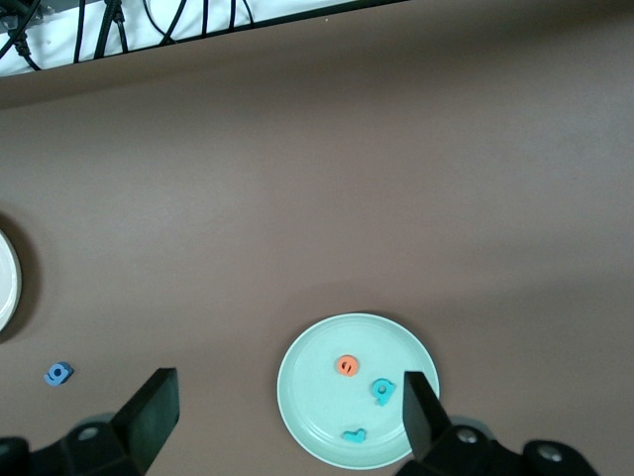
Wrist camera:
vertical error from the tool axis to the plate located at (327, 404), wrist view (meters; use signs: + is up):
-0.189
range to the plate located at (327, 404) (meters):
0.493
lateral correction for the plate located at (327, 404):
right
